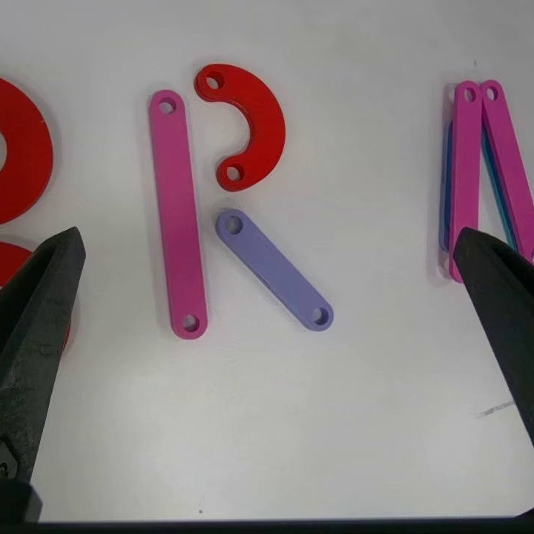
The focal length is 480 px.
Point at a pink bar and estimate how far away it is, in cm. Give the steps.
Pixel: (166, 106)
Opposite edges: (164, 90), (190, 338)
Apparent size = sqrt((190 - 164)^2 + (338 - 90)^2) = 249 px
Actual size ≈ 12.9 cm
Depth = focal length * actual size / apparent size = 480 * 12.9 / 249 = 24.9 cm
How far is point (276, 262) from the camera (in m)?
0.26
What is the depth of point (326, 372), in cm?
27.6
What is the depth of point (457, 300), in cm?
30.9
